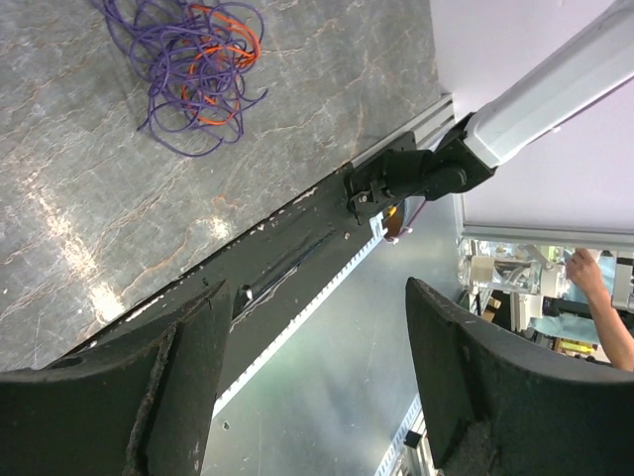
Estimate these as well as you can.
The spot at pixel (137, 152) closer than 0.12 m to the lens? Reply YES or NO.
NO
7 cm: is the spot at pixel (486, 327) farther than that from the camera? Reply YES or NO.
YES
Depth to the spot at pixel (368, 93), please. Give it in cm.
Approx. 50.8 cm
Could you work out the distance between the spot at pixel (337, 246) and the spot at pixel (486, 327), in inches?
Approx. 14.9 in
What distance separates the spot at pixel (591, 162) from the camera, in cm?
Approx. 66.5 cm
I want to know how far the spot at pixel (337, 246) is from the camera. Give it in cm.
Approx. 47.3 cm
